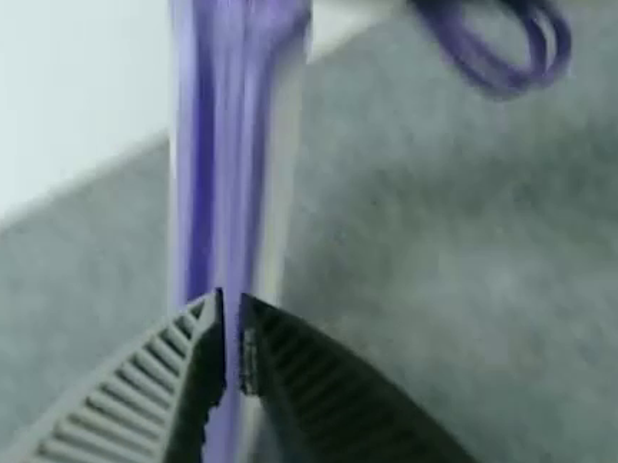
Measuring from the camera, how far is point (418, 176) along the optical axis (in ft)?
1.360

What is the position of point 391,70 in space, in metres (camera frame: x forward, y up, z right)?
(0.516, 0.129, 0.066)

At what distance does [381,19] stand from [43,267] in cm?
36.1

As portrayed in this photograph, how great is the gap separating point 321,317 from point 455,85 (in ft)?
0.736

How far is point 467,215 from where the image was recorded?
0.380 meters

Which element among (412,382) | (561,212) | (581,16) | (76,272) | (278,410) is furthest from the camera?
(581,16)

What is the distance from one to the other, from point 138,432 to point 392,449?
1.33 inches

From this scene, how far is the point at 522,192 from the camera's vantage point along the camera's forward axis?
38.2 cm

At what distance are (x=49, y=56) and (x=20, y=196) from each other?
0.115m

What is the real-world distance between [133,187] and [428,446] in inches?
17.13

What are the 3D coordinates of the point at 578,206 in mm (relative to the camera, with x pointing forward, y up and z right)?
(363, 14, 148)

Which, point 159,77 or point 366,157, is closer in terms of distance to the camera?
point 366,157

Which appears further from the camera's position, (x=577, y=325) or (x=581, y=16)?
(x=581, y=16)

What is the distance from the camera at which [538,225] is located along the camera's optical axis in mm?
361

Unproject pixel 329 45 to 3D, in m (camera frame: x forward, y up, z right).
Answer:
(0.573, 0.167, 0.019)

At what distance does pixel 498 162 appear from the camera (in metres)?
0.405

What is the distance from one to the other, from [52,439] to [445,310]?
0.891 feet

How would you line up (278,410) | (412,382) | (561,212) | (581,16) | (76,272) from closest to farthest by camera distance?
(278,410)
(412,382)
(561,212)
(76,272)
(581,16)

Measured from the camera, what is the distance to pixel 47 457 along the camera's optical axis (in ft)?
0.266

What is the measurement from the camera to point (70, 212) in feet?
1.603

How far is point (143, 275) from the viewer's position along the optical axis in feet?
1.359

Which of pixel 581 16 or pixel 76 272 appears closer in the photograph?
pixel 76 272

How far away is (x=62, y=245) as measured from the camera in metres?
0.460
